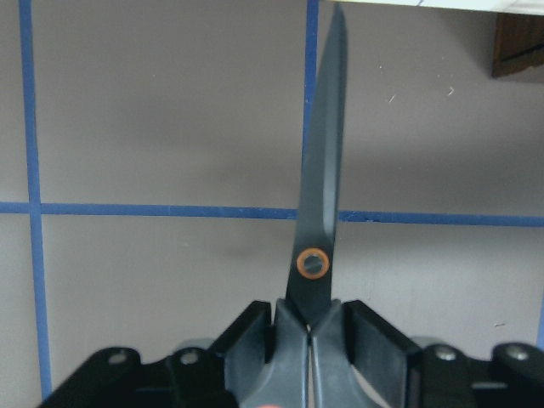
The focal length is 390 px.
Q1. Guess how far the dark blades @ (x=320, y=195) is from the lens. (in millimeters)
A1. 137 mm

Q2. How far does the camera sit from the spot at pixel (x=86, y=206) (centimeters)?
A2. 35.3 cm

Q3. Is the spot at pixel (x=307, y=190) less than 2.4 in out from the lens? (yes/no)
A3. No

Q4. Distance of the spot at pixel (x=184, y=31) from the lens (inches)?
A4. 13.4 in

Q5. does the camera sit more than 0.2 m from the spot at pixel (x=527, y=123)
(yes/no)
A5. Yes

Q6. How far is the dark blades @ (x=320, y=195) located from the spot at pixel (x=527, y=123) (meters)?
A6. 0.315 m

